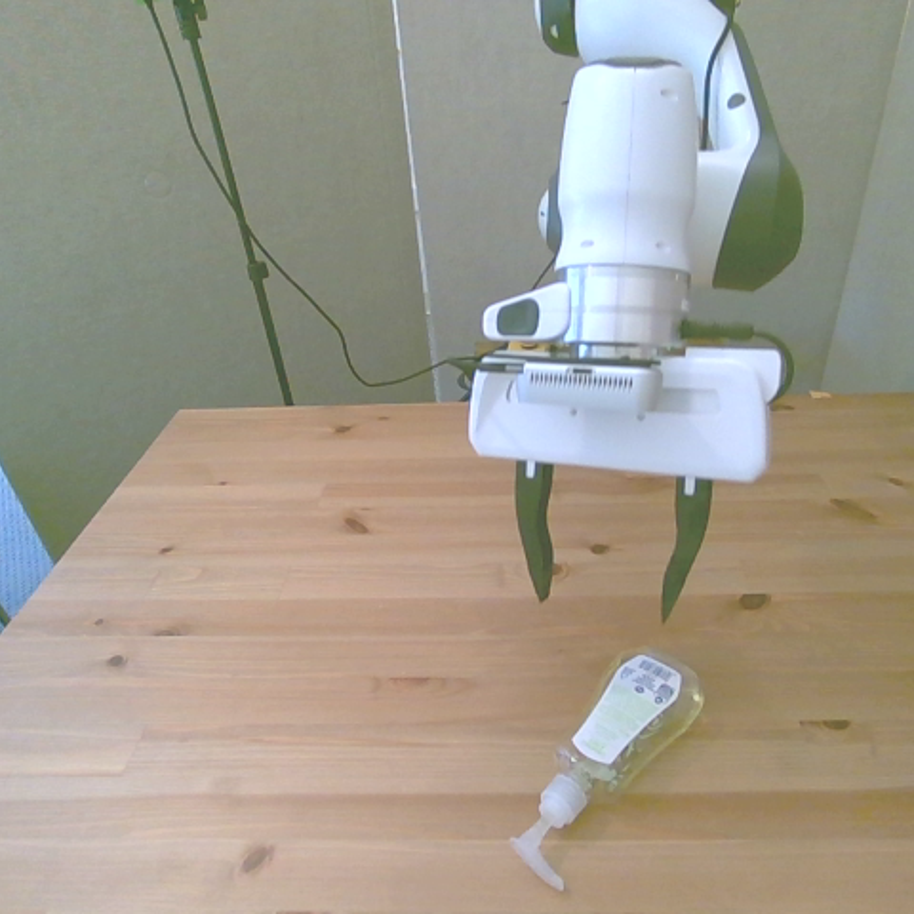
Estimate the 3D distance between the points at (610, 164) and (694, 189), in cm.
5.8
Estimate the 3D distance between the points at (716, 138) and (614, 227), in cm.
21.0
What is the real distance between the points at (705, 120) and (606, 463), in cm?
32.5
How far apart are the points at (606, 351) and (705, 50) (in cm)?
30.1
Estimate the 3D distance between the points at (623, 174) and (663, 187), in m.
0.025
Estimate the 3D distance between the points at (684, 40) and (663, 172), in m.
0.234
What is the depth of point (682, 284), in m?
0.458
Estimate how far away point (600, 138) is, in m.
0.436
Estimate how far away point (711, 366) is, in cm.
44.9
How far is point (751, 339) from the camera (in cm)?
44.9
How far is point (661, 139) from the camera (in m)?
0.433
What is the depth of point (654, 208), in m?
0.439
